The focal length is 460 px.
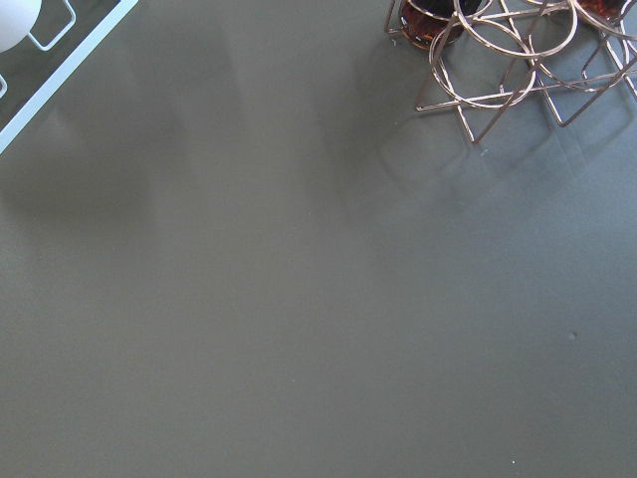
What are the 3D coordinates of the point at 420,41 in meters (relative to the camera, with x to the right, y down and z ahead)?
(0.095, -0.188, 0.435)

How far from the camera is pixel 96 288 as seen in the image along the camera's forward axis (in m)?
0.35

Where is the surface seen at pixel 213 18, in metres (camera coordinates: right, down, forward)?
(-0.099, -0.210, 0.436)

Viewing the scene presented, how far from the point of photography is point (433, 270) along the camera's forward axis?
1.227ft

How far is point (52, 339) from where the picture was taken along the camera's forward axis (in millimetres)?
334

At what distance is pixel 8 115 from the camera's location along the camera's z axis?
384 mm

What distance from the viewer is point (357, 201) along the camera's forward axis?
15.28 inches

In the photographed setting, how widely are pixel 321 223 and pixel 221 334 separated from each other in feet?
0.39

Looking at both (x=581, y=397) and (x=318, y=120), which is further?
(x=318, y=120)

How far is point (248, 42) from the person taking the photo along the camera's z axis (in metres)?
0.43

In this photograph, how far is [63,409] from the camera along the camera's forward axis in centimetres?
32.0

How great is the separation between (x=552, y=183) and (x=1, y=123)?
18.59 inches

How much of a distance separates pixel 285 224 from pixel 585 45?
1.180 feet

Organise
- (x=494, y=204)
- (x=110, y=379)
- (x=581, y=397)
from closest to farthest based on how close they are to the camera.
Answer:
(x=110, y=379)
(x=581, y=397)
(x=494, y=204)

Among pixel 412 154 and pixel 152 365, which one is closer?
pixel 152 365

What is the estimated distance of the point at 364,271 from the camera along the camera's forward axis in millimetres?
369

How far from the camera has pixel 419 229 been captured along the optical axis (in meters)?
0.39

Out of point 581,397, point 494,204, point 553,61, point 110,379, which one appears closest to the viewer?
point 110,379

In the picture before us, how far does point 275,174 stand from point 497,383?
0.24m

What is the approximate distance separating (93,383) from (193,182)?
0.17m

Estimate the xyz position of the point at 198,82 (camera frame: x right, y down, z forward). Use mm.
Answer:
(-107, -142, 412)

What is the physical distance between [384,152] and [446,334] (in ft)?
0.53

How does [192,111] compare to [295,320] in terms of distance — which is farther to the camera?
[192,111]
